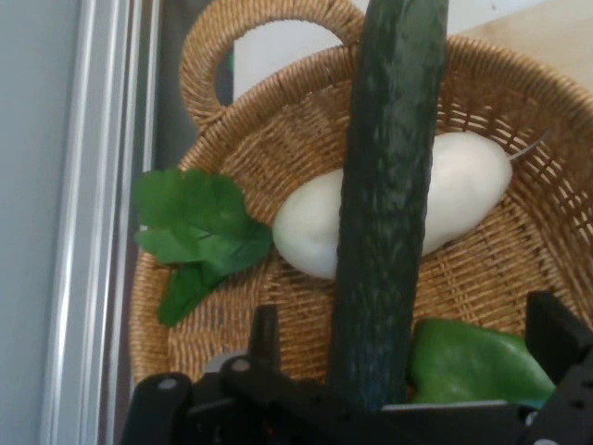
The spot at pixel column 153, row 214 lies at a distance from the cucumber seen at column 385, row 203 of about 5.4 in.
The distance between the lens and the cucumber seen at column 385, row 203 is 9.2 in.
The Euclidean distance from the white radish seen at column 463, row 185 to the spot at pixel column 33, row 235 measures 15.7 in.
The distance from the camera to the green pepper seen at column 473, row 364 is 9.6 in.
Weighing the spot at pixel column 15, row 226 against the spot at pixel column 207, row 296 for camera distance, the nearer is the spot at pixel column 207, row 296.
